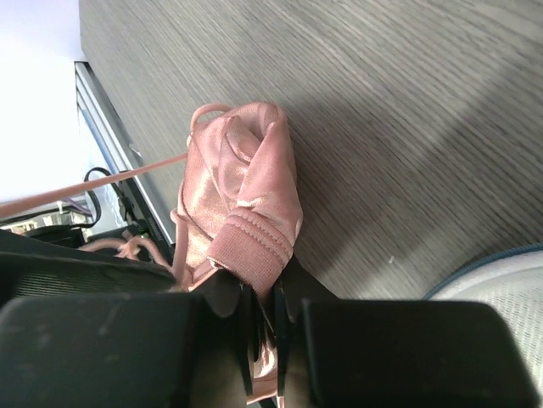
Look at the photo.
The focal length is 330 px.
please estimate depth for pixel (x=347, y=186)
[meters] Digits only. 0.155
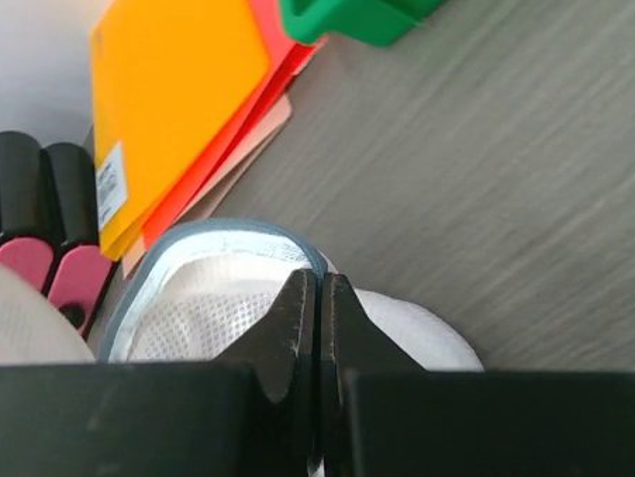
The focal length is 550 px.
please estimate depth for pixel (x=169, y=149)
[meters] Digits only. 0.442
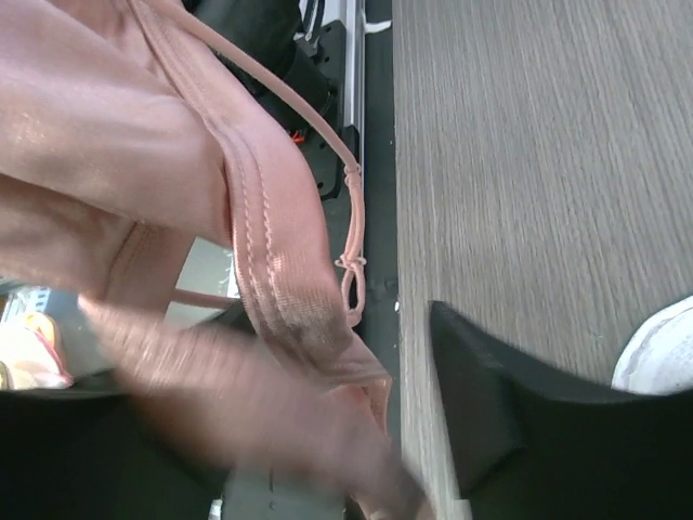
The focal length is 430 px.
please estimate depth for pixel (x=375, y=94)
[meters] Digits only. 0.379
